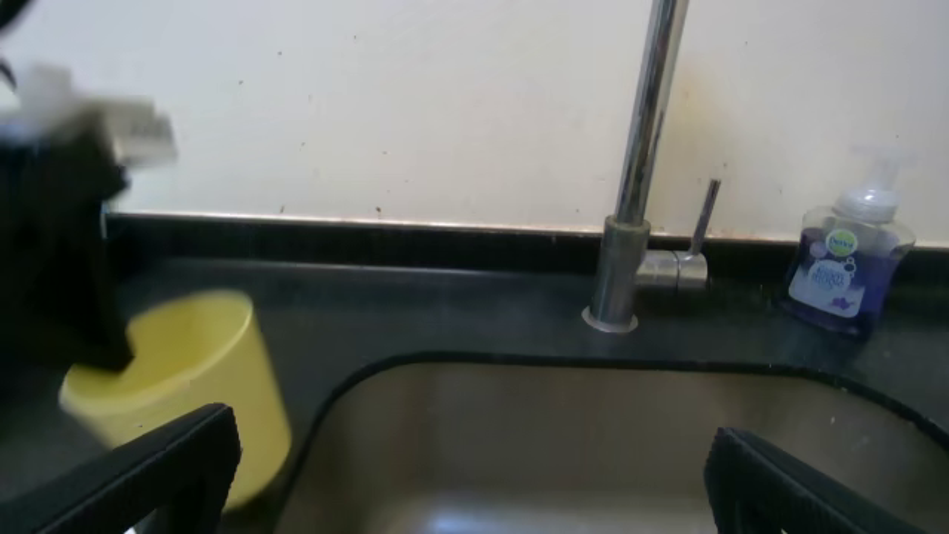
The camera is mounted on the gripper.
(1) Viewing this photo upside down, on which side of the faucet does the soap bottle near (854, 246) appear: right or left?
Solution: left
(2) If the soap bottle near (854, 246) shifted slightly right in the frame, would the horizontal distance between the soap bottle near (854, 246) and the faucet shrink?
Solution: no
